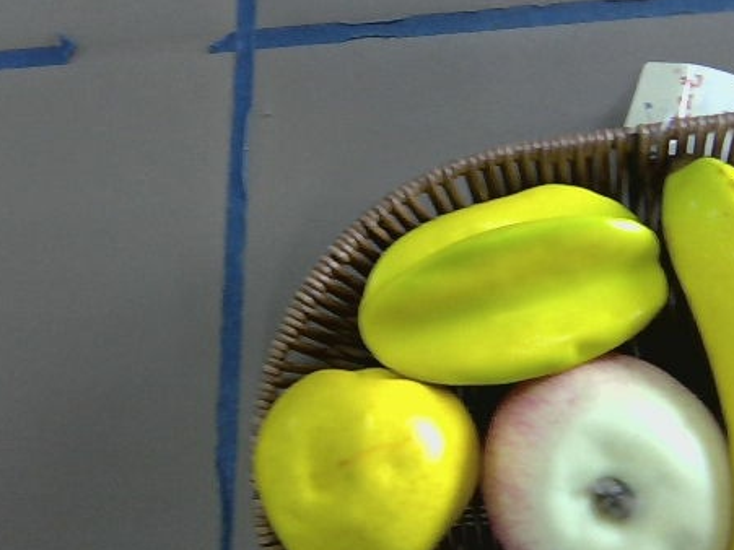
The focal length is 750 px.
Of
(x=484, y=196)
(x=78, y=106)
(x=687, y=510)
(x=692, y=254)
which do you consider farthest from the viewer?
(x=78, y=106)

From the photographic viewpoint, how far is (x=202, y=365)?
332 mm

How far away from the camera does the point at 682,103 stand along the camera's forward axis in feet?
1.006

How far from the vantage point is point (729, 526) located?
0.732ft

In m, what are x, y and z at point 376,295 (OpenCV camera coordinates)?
(0.003, 0.007, 0.264)

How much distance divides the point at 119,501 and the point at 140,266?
10.5cm

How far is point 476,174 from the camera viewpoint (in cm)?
28.2

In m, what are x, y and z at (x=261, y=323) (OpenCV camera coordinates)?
(-0.047, 0.021, 0.331)

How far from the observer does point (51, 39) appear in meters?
0.362

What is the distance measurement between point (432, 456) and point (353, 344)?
7.4 centimetres

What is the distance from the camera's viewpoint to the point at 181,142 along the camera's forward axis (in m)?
0.346

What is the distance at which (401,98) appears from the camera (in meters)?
0.333

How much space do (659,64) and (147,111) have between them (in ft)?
0.752

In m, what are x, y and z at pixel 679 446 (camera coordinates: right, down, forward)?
(0.091, 0.050, 0.226)

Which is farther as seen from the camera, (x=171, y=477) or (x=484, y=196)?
(x=171, y=477)

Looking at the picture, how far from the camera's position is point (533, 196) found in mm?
266

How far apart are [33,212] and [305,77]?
0.146 meters

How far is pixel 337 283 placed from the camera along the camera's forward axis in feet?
0.944

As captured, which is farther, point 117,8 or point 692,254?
point 117,8

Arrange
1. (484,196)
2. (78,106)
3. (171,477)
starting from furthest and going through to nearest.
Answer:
(78,106) → (171,477) → (484,196)

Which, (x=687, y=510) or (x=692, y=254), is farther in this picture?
(x=692, y=254)

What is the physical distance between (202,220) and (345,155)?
72 millimetres

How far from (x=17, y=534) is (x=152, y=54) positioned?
0.230m
